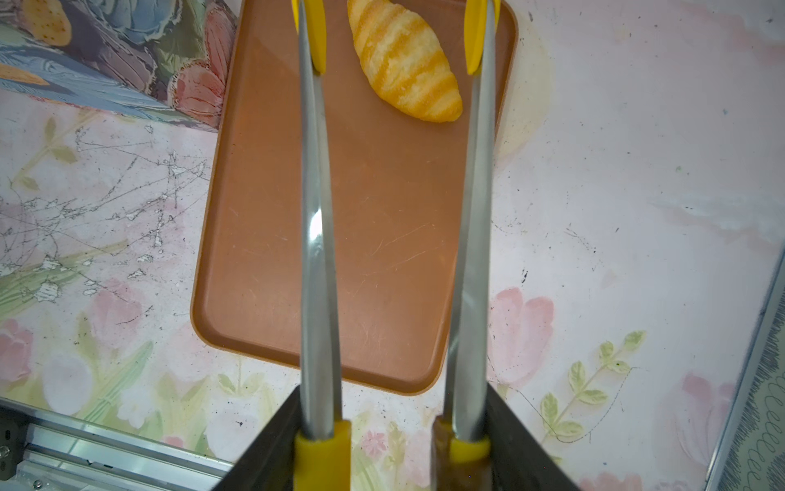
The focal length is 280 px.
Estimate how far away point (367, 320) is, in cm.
29.3
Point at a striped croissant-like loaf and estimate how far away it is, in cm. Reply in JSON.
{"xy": [403, 63], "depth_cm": 23.4}
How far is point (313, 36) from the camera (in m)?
0.082
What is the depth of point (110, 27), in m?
0.168
